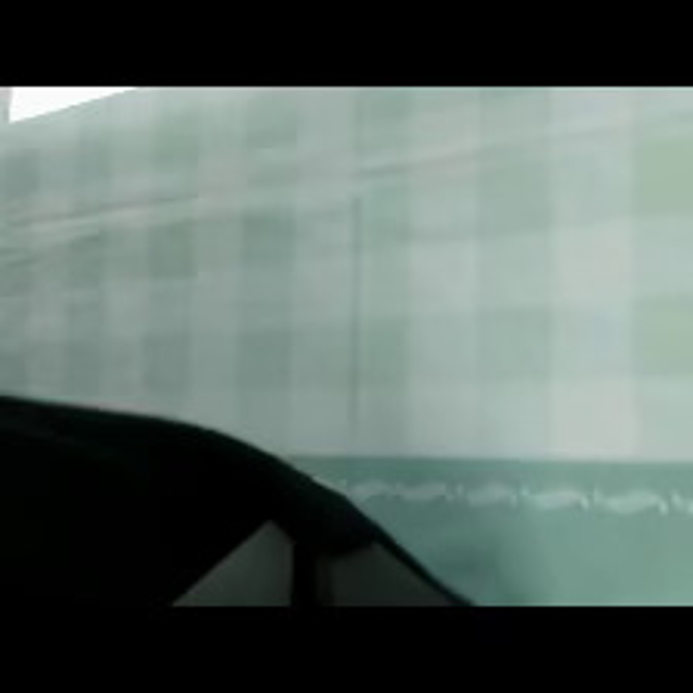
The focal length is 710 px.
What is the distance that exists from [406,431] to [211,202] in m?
0.21

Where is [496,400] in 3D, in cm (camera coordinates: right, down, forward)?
(10.9, 0.9, 39.6)

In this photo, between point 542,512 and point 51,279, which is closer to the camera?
point 542,512

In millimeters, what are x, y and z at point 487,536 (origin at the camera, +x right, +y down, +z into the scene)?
(102, 83, 390)

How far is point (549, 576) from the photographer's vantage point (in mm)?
372

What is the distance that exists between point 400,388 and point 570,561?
5.21 inches

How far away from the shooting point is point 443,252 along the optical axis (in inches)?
16.46

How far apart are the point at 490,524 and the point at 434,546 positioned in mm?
34

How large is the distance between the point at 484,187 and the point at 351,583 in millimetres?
325

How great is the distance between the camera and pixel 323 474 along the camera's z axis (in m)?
0.44

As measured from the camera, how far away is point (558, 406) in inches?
15.00

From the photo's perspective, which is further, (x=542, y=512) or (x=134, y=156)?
(x=134, y=156)

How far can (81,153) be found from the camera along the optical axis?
0.55 metres

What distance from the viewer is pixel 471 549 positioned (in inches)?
15.47

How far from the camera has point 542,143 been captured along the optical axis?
0.40 metres

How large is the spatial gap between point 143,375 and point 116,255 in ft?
0.32

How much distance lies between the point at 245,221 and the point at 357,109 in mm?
102

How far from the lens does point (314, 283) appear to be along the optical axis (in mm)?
455

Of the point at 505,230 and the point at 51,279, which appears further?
the point at 51,279

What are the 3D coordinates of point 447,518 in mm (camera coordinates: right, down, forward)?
(83, 75, 401)

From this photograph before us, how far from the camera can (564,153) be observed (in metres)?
0.39
